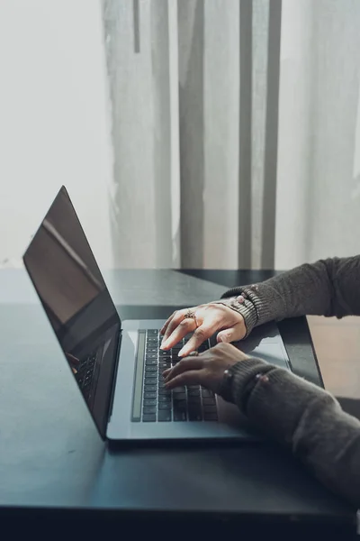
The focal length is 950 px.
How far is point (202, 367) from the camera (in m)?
1.371
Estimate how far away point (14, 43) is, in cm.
201.7
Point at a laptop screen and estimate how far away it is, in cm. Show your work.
Pixel: (76, 304)
Edges: (58, 194), (104, 435)
Size in pixels = √((104 - 58)² + (435 - 194)²) = 245 px
True size ≈ 35.8 cm
Depth = focal length × true size / size in pixels = 950 × 35.8 / 245 = 138.8 cm
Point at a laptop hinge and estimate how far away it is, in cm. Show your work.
Pixel: (115, 374)
Edges: (108, 422), (121, 329)
Size in pixels = √((121 - 108)² + (422 - 329)²) = 94 px
True size ≈ 14.8 cm
Depth = focal length × true size / size in pixels = 950 × 14.8 / 94 = 149.6 cm
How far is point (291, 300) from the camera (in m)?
1.609
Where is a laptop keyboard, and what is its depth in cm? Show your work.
Pixel: (176, 397)
Edges: (146, 331), (190, 421)
Size in pixels = √((190 - 146)² + (421 - 331)²) = 100 px
True size ≈ 14.4 cm
Depth = focal length × true size / size in pixels = 950 × 14.4 / 100 = 136.8 cm
